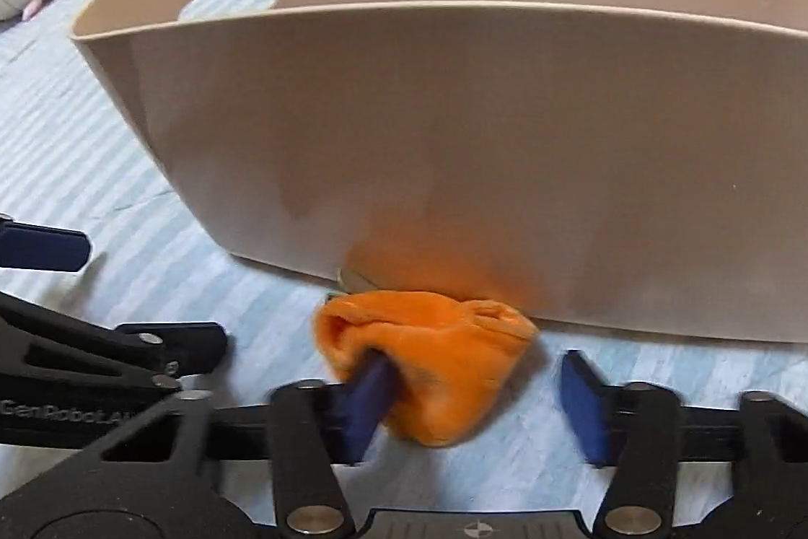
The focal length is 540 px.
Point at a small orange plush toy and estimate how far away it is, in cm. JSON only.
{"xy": [454, 352], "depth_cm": 13.7}
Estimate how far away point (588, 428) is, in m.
0.10
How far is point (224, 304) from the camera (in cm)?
19.3
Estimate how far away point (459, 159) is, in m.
0.12
